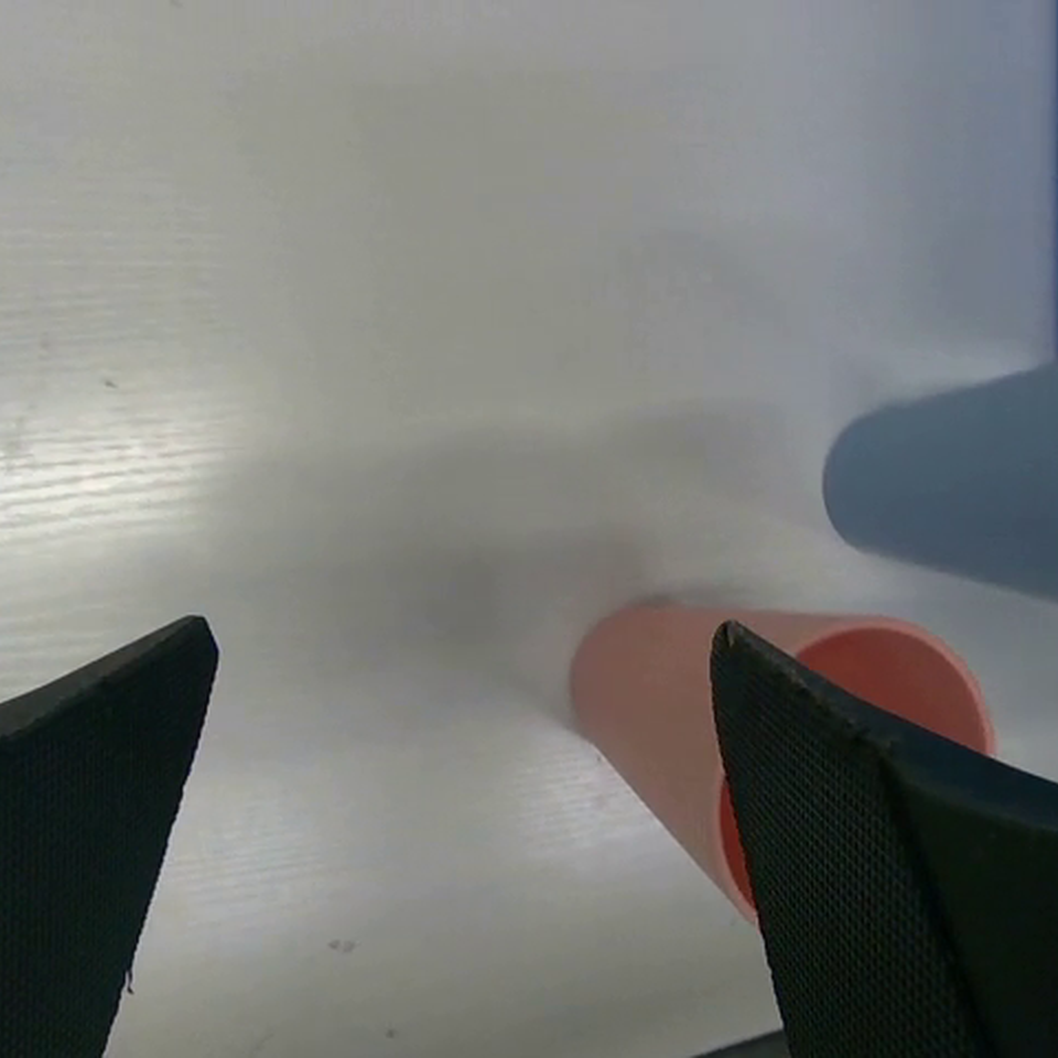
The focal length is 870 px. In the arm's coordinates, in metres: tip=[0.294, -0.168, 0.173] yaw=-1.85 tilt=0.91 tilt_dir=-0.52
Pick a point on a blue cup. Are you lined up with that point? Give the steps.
Blue cup: at (1048, 479)
Where the gripper would land, going straight down: (336, 578)
Error right in the image ≈ 0.184 m
Error up in the image ≈ 0.034 m
Image right, in the arm's axes = (cos(yaw), sin(yaw)) = (cos(-1.85), sin(-1.85)) = (-0.276, -0.961)
Image up, in the arm's axes = (-sin(yaw), cos(yaw)) = (0.961, -0.276)
Move = error right × image right + error up × image up = 0.184 × (-0.276, -0.961) + 0.034 × (0.961, -0.276) = (-0.018, -0.186) m
Target = tip + move = (0.294, -0.168) + (-0.018, -0.186) = (0.276, -0.354) m
Length of the move = √((-0.018)² + (-0.186)²) = 0.187 m
Lined up (within 0.02 m)? 0.187 ≥ 0.02, so no
